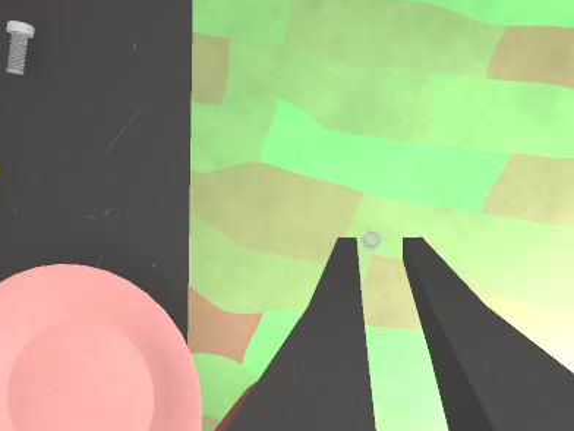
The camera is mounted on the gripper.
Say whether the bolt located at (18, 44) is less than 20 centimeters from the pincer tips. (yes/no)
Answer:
no
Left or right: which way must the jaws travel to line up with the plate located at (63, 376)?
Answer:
left
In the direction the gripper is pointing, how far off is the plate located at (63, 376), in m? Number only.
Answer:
0.217
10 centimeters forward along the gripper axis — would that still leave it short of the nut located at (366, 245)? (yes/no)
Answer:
yes
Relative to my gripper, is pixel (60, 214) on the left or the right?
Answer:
left
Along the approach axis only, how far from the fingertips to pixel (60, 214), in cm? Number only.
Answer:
25.4
